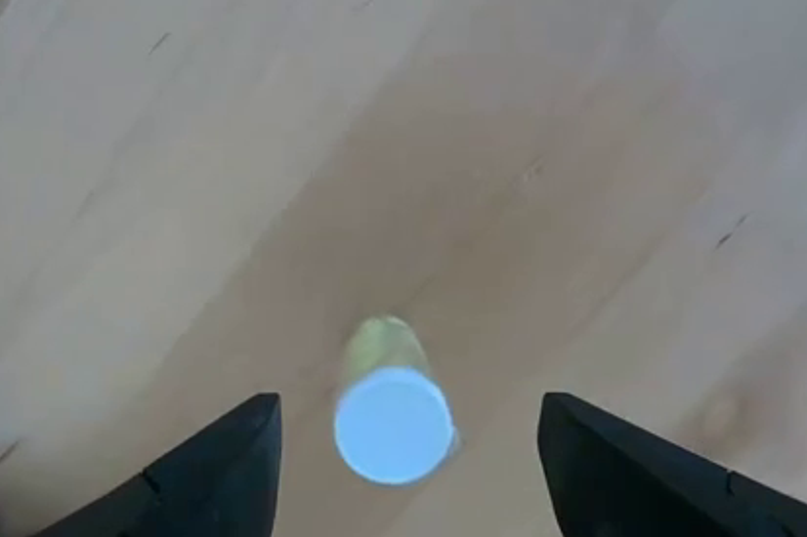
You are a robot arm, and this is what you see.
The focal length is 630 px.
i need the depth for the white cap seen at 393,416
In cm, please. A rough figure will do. 14
